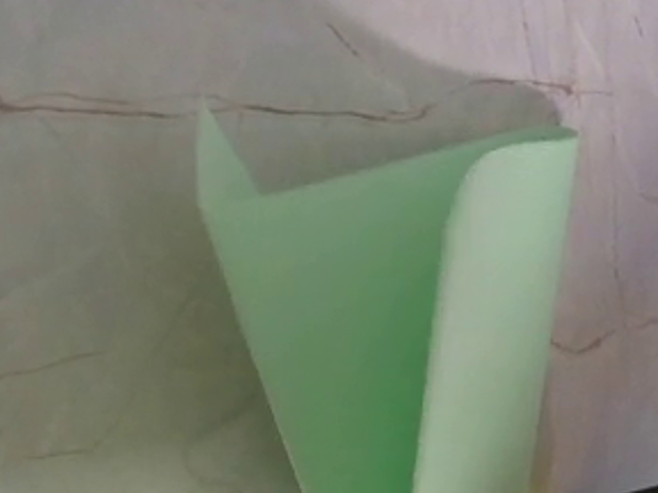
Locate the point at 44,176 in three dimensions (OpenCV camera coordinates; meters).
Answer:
(-0.029, -0.007, 0.094)

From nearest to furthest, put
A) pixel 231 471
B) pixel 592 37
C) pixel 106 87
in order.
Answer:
pixel 106 87
pixel 231 471
pixel 592 37

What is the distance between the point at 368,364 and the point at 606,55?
0.073 metres

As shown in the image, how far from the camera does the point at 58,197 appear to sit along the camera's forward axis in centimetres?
9.6

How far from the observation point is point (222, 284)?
0.368 ft

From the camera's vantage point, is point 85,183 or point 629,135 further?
point 629,135

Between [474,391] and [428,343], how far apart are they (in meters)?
0.014

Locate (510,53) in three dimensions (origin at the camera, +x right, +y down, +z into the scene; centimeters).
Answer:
(2.8, -3.0, 14.0)

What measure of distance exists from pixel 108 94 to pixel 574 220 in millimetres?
95

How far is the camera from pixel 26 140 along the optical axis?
0.092 m

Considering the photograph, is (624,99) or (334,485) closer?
(334,485)

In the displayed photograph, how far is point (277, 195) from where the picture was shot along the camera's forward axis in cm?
11.5

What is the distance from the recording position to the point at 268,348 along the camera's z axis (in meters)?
0.119

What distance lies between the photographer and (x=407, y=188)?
0.423ft

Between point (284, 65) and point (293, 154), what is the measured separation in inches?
0.44

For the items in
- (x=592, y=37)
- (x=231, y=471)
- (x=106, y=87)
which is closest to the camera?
(x=106, y=87)

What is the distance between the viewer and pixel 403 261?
0.427 feet

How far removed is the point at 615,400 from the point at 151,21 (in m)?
0.134

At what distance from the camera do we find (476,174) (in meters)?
0.134

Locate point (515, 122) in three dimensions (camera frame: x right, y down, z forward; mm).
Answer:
(30, -20, 144)

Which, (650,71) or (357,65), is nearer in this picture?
(357,65)

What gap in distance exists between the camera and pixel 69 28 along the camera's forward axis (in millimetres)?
93

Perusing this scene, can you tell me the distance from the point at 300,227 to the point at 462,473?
0.173ft
